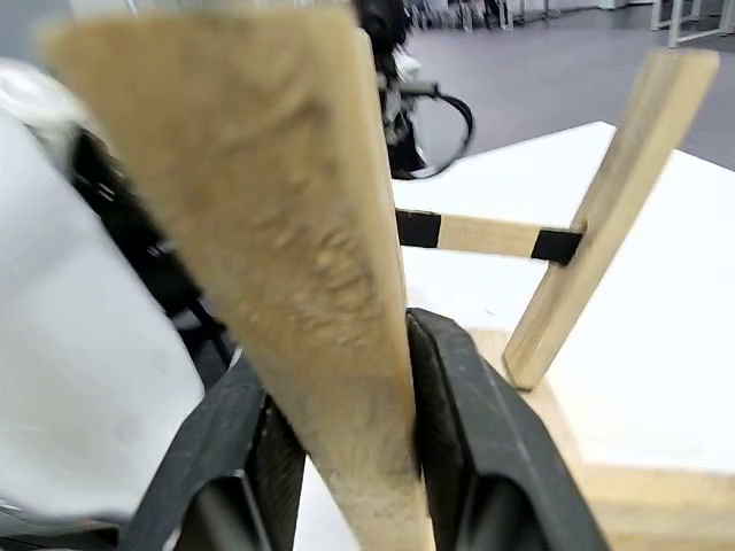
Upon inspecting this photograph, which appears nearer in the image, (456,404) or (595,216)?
(456,404)

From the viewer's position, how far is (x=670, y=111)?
147 millimetres

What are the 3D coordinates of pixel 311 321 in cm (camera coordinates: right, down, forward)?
(-0.8, 0.4, 5.3)

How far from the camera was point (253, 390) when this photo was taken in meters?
0.063

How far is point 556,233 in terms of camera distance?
19.9 cm

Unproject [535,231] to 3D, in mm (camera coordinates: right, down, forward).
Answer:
(99, -38, 200)

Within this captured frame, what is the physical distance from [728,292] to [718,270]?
0.033 metres

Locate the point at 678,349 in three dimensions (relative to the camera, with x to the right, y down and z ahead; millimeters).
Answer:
(267, 44, 295)

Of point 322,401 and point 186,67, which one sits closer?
point 186,67

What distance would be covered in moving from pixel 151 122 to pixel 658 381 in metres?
0.364

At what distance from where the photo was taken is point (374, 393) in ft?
0.198

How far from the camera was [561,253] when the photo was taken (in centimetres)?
20.5

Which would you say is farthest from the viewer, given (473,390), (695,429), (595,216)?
(695,429)

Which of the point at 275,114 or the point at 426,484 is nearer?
the point at 275,114

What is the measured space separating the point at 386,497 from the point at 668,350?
1.092 ft

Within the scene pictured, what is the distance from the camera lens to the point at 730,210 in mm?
406

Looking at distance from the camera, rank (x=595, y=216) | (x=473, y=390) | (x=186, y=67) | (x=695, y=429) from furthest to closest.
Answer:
(x=695, y=429) → (x=595, y=216) → (x=473, y=390) → (x=186, y=67)

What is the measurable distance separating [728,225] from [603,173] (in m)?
0.354

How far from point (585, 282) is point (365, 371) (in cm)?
19.8

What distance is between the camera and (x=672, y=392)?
27.0 cm

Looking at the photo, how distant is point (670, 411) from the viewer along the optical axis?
259 mm

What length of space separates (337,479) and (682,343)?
0.356 meters

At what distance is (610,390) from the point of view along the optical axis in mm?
282
